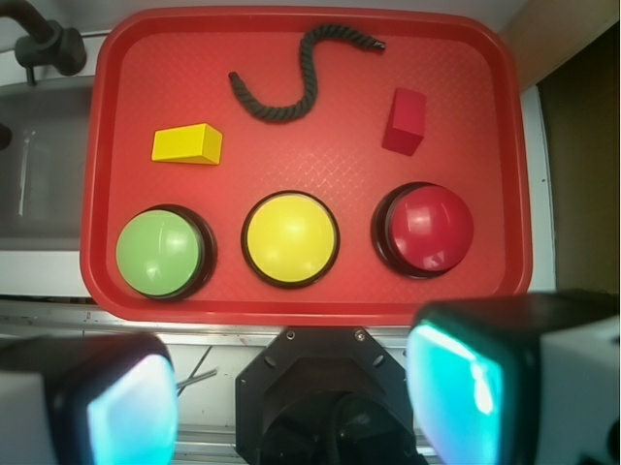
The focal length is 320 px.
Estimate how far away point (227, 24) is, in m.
0.308
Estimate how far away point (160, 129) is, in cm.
30.4
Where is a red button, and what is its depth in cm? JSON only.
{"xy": [430, 228], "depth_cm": 26.7}
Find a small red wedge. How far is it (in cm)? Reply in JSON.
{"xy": [404, 120], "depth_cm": 28.7}
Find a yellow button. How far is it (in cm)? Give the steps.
Position in the image: (290, 238)
Edge pixels: (256, 205), (323, 272)
Span in pixels = sqrt((323 - 256)^2 + (272 - 205)^2) = 95 px
Real span ≈ 7.9 cm
Distance from the camera = focal length * real span / span in pixels = 320 * 7.9 / 95 = 26.6 cm
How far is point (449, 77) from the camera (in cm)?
31.2
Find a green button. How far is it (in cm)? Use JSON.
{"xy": [159, 255], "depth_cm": 25.6}
